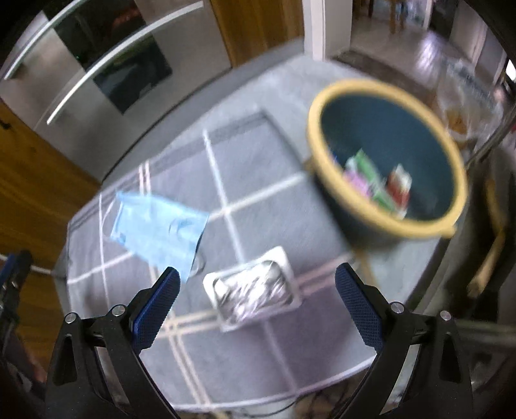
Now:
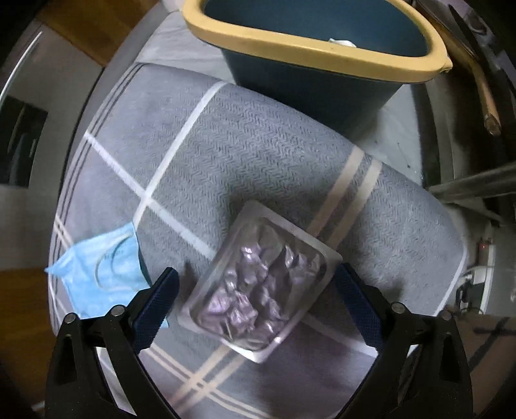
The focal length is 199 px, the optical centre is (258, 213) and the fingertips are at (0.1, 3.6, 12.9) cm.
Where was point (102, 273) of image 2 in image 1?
[168, 228]
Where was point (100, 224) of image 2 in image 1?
[184, 198]
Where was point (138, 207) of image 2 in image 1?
[217, 208]
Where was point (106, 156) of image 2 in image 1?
[212, 162]
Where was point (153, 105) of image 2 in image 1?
[260, 158]
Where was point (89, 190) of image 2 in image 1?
[187, 173]
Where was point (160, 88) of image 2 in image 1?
[270, 149]
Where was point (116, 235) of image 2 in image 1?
[193, 212]
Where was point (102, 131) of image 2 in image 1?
[218, 146]
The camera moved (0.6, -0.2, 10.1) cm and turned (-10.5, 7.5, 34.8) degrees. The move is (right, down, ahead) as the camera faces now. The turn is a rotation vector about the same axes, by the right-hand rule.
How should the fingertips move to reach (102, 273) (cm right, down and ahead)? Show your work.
Match in image 1: (168, 228)
Lens distortion: too large to triangulate
Estimated depth: about 13.5 cm
Right of the camera: about -14.3 cm
Down from the camera: about 5.5 cm
From the fingertips = (right, down, depth) - fingertips = (-14.3, 5.5, 13.5) - (0.1, 3.6, 12.9) = (-14.4, 1.9, 0.6) cm
Between the fingers? no
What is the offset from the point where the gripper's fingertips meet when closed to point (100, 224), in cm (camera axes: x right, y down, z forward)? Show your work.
Match in image 1: (184, 198)
Lens distortion: too large to triangulate
Estimated depth: about 14.2 cm
Right of the camera: about -14.8 cm
Down from the camera: about 1.0 cm
From the fingertips = (right, down, depth) - fingertips = (-14.8, 1.0, 14.2) - (0.1, 3.6, 12.9) = (-14.9, -2.6, 1.3) cm
Between the fingers? no
